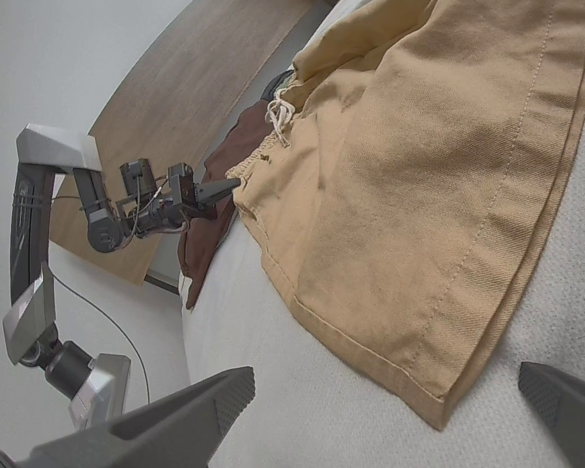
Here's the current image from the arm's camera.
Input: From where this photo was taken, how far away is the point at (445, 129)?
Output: The point at (445, 129) sits about 10.9 cm away.
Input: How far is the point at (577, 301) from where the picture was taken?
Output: 4.8 cm, roughly.
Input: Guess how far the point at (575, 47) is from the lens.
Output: About 6.3 cm.
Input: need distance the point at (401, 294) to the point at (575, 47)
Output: About 12.9 cm, straight-line.
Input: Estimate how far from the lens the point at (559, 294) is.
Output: About 5.3 cm from the camera.
